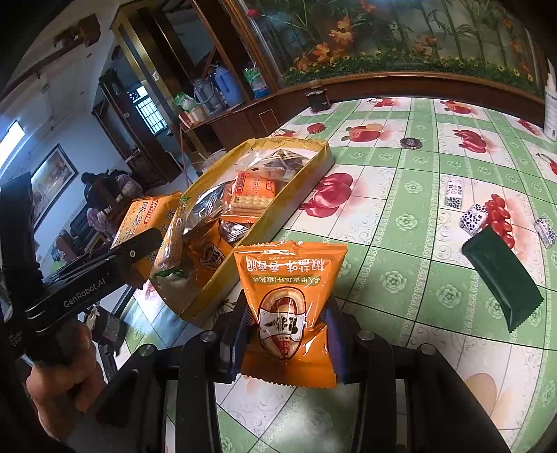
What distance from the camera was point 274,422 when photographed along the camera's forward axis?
0.117 metres

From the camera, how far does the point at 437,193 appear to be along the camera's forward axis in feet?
0.635

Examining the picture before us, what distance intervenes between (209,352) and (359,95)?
4.298 feet

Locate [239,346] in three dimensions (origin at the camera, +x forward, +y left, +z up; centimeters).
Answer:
(7.6, 1.8, -4.2)

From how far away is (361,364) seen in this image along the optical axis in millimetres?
64

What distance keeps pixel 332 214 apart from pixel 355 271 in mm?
80

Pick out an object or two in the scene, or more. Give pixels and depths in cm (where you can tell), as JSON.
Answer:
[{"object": "small orange snack bag", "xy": [291, 299], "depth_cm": 9.9}, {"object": "orange cracker pack", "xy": [252, 195], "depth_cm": 26.3}, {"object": "green flowered tablecloth", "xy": [400, 216], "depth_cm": 19.7}, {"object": "dark green pouch", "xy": [501, 276]}, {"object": "clear bag", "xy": [278, 160]}]

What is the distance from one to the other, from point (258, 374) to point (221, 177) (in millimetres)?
347

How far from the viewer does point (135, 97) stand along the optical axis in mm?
3257

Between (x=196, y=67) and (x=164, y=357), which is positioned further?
(x=196, y=67)

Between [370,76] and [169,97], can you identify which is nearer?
[370,76]

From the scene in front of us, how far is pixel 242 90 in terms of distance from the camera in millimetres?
1270

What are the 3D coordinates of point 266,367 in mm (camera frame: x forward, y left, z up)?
(89, 8, -60)

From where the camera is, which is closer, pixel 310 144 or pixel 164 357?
pixel 164 357

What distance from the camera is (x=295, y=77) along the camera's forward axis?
42.83 inches

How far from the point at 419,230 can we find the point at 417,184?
0.074 m

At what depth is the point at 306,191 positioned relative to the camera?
0.265 m

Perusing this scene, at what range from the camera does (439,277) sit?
0.141m
